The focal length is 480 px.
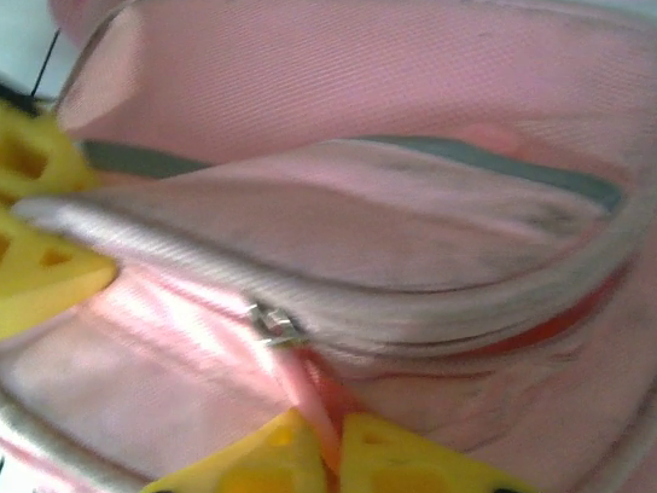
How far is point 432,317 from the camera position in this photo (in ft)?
0.287

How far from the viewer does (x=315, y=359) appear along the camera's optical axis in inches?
3.63

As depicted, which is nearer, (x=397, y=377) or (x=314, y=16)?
(x=397, y=377)

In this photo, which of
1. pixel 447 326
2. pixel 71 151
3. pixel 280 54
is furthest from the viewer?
pixel 280 54

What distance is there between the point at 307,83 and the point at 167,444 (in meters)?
0.114

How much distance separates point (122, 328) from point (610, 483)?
114 millimetres

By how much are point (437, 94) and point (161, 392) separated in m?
0.112

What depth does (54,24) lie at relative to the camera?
14.60 inches

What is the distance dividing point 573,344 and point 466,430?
0.103 ft

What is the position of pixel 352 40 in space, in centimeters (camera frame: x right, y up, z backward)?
(0.8, 6.7, -15.8)

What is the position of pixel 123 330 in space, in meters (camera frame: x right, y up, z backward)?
(-0.050, -0.020, -0.114)

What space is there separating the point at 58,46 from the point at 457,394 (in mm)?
402

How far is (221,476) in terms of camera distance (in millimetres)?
67

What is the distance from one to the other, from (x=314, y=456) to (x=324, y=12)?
146 millimetres

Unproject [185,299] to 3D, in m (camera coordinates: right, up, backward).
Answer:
(-0.032, -0.012, -0.104)

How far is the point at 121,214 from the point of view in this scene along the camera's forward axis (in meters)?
0.098

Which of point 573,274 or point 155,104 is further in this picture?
point 155,104

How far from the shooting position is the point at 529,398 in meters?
0.100

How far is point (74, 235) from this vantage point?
0.102m

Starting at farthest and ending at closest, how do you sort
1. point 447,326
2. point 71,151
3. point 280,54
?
point 280,54 → point 71,151 → point 447,326

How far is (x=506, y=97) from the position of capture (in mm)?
138

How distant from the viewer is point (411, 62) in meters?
0.149

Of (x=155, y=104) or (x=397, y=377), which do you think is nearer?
(x=397, y=377)
